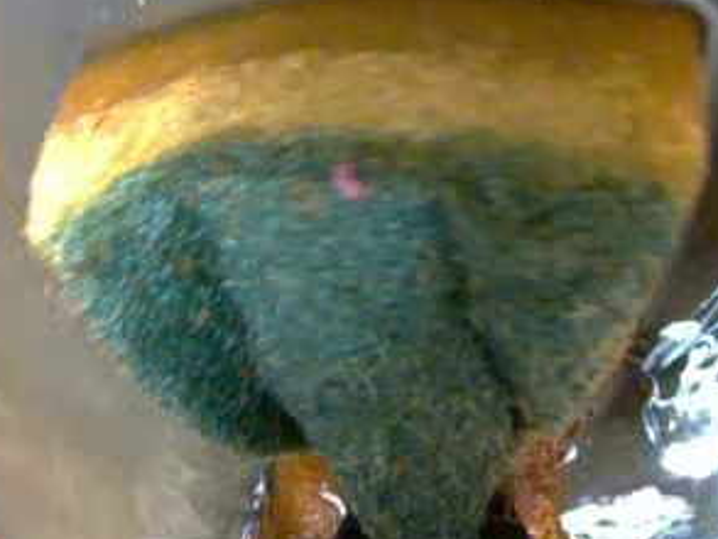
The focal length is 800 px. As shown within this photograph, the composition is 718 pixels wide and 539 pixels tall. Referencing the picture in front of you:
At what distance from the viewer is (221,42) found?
7.5 cm

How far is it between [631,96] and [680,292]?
0.083 feet

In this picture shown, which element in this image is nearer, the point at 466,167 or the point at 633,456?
the point at 466,167

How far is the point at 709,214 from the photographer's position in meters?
0.08

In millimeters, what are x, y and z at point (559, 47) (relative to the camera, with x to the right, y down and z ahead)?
(18, -20, 69)

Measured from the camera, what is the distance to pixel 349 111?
0.07 meters

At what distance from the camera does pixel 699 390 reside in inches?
3.41

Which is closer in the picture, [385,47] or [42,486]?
[385,47]

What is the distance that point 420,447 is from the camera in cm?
7.4

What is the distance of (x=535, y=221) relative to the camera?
69 millimetres

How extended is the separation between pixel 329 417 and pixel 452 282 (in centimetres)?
1.7

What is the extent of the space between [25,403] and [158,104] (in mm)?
53

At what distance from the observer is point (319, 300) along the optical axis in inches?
2.85

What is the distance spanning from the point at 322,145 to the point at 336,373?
0.068ft

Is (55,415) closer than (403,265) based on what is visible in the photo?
No

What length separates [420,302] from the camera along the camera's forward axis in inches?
2.79

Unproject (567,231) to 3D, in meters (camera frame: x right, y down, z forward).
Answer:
(0.019, -0.003, 0.069)

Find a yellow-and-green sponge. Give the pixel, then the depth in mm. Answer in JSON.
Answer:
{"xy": [385, 231], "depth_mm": 69}
